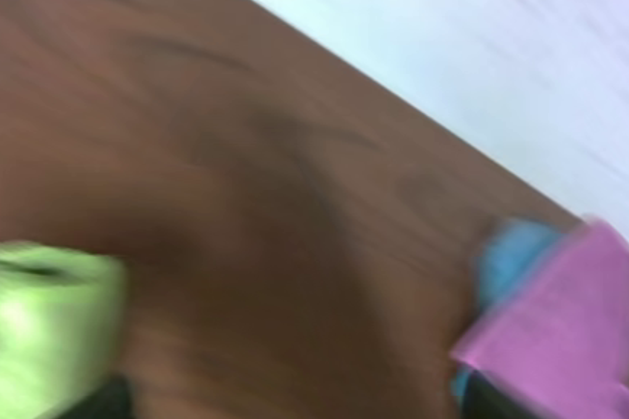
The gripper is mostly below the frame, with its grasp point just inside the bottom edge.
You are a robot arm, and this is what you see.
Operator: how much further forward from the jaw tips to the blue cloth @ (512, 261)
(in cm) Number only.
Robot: 28.3
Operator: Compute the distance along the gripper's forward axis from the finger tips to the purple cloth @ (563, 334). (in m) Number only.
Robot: 0.228
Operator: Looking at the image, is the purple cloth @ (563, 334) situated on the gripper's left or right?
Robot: right
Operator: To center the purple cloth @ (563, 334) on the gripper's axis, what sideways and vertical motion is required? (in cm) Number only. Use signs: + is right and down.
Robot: 21.0, 14.8
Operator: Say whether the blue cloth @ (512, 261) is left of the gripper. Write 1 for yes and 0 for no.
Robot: 0
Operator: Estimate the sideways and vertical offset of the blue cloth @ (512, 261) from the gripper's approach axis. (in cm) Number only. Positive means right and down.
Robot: 18.7, 11.3
